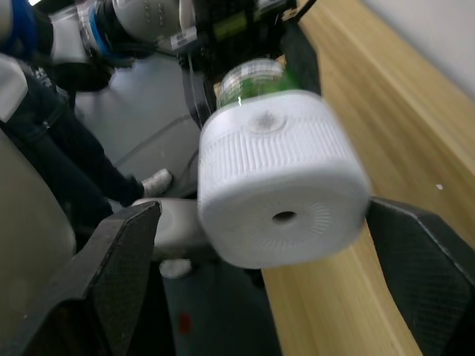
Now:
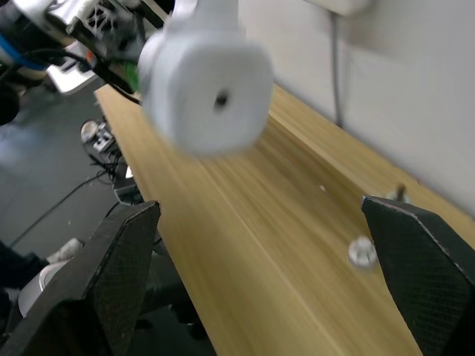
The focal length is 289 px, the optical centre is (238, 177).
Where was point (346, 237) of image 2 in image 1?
hidden
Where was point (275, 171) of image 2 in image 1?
[382, 153]
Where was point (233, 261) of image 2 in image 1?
hidden
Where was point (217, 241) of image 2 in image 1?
hidden
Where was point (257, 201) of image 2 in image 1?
hidden
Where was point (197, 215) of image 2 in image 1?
hidden
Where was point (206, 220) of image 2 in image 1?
hidden
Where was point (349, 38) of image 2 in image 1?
out of view
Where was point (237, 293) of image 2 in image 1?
[310, 278]
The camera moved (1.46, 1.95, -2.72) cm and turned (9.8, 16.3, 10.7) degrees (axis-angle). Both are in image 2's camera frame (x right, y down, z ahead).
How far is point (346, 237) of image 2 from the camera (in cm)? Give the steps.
Same point in image 1: hidden, so can't triangulate
Estimated depth ≈ 31.9 cm
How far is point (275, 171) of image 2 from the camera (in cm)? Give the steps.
Same point in image 1: (382, 153)
Lens distortion: small
With the camera's turn undone = (382, 153) rotated by (-9.8, -16.3, -10.7) degrees = (288, 186)
Shift in y = 186 − 171 = 15 px
Pixels from centre = 186 − 177 = 9 px
Depth = (focal length × move down − pixels from centre × move ahead) ÷ shift = (289 × 1.95 − 9 × (-2.72)) ÷ 15 = (563.55 − (-24.48)) ÷ 15 = 588.03 ÷ 15 = 39.2 cm
